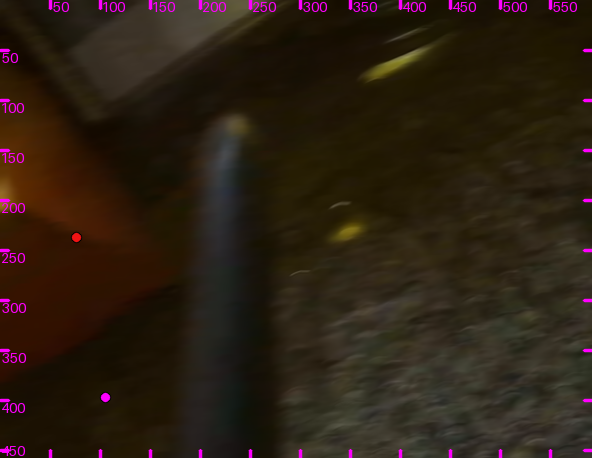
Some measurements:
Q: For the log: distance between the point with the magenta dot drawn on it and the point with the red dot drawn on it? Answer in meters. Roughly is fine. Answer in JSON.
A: {"value_m": 0.25}
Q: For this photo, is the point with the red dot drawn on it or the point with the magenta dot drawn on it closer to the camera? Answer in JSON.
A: {"value": "point with the red dot drawn on it"}
